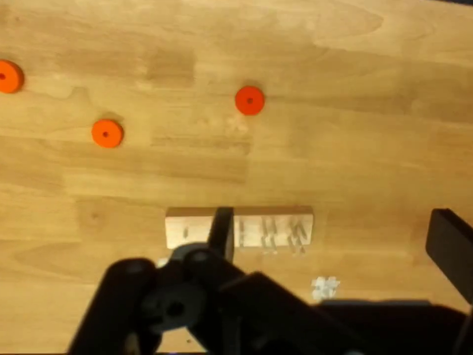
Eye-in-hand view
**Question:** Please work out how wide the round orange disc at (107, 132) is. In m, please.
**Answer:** That'd be about 0.038 m.

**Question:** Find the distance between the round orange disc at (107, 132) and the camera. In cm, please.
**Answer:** Approximately 45.6 cm.

